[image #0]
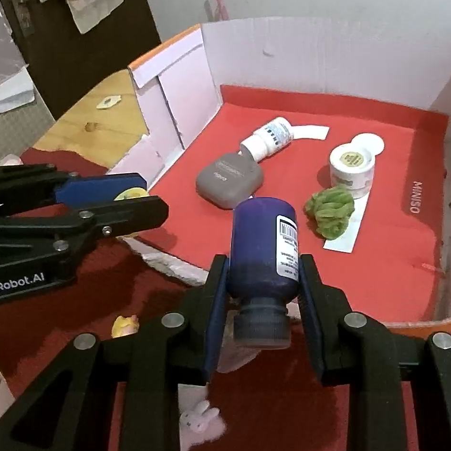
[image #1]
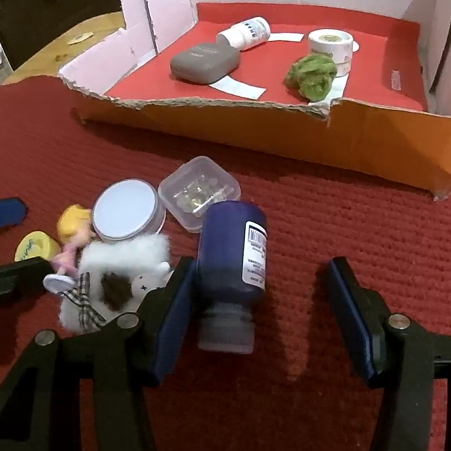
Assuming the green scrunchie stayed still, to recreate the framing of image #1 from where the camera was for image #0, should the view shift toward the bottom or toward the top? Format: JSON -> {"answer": "toward the bottom"}
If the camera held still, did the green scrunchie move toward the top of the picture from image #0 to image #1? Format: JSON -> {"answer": "yes"}
